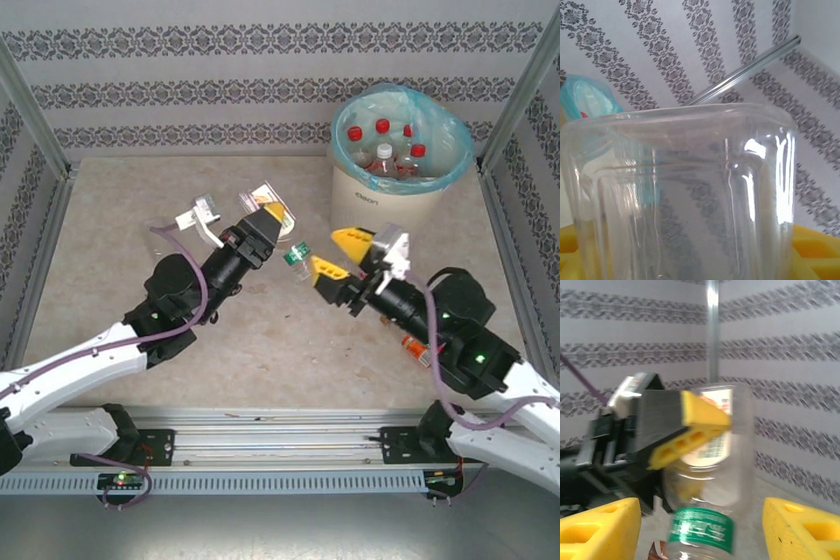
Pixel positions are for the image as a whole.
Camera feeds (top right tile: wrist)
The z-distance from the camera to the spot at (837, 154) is 71.6 centimeters.
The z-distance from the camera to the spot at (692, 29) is 63.9 centimeters.
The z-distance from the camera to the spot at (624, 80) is 65.3 centimeters.
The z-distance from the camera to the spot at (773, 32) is 81.1 centimeters.
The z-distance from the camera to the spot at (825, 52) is 78.6 centimeters.
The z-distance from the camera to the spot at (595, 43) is 53.3 centimeters.
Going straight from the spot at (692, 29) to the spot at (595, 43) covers 26.3 centimeters.
